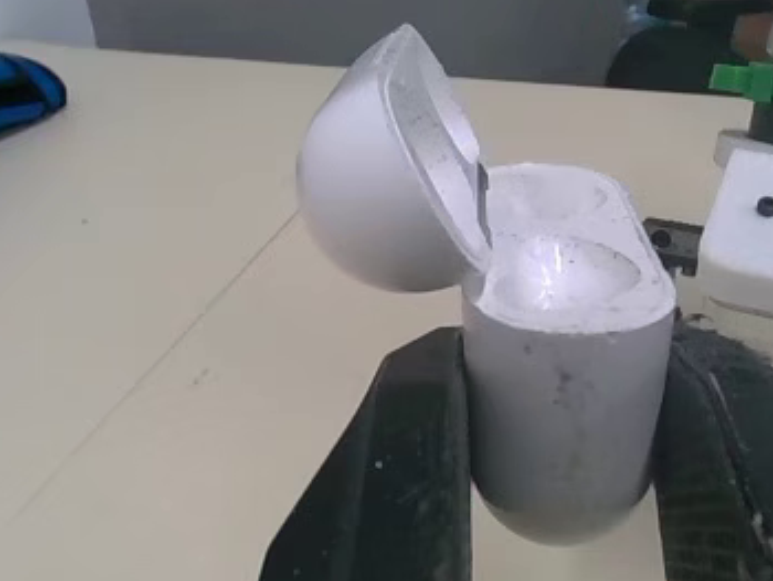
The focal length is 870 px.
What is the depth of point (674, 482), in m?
0.08
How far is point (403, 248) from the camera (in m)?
0.08
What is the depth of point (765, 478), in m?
0.07
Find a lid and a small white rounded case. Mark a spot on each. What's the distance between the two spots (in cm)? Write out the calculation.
Lid: pixel (392, 184), depth ≈ 8.0 cm
Small white rounded case: pixel (568, 290), depth ≈ 8.1 cm
Gap across the image ≈ 1.9 cm
Depth gap = 8.1 − 8.0 = 0.1 cm
Distance = √(gap across the image² + depth gap²) = √(1.9² + 0.1²) = 1.9 cm
